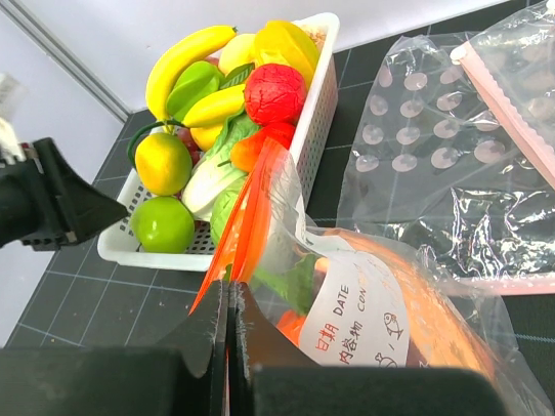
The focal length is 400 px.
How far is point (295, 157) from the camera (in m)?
0.391
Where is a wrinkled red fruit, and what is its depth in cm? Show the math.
Pixel: (276, 89)
Edge pixels: (245, 96), (306, 92)
Size in pixels = sqrt((306 - 245)^2 + (96 - 92)^2) = 61 px
True size ≈ 6.4 cm
Distance from the camera = focal length * true size / size in pixels = 400 * 6.4 / 61 = 42.0 cm
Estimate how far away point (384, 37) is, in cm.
57.0
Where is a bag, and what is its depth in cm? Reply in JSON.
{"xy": [355, 299], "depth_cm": 16.3}
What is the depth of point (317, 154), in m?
0.495
